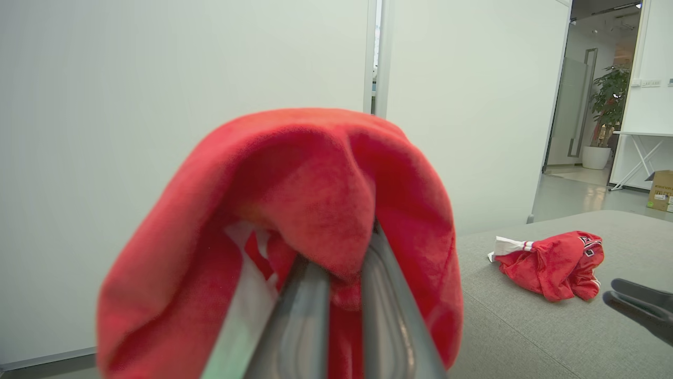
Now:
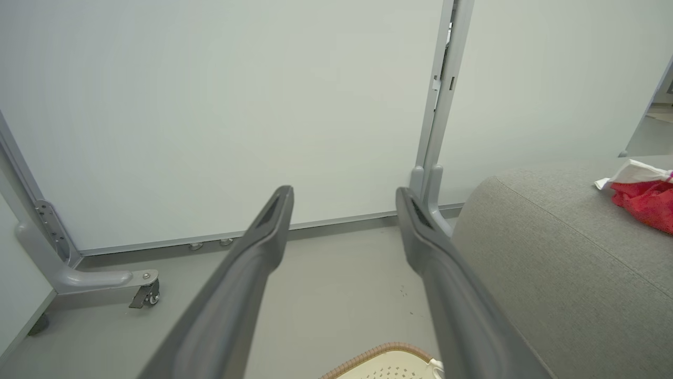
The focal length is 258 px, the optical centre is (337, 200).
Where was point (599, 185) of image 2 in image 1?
[490, 257]
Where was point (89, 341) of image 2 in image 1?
out of view
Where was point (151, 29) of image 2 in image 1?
[122, 147]
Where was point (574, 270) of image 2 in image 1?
[476, 332]
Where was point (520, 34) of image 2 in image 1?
[425, 139]
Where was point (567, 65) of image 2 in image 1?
[467, 157]
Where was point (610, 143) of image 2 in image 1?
[517, 211]
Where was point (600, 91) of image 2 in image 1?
[497, 174]
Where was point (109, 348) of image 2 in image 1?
out of view
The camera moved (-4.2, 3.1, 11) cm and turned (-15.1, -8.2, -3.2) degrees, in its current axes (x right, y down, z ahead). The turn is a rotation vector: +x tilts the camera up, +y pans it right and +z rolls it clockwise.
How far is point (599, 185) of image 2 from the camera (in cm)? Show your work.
Same point in image 1: (490, 257)
Lens distortion: too large to triangulate
Depth ≈ 45.8 cm
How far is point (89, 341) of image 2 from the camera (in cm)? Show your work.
Same point in image 1: out of view, so can't triangulate
Depth ≈ 55.1 cm
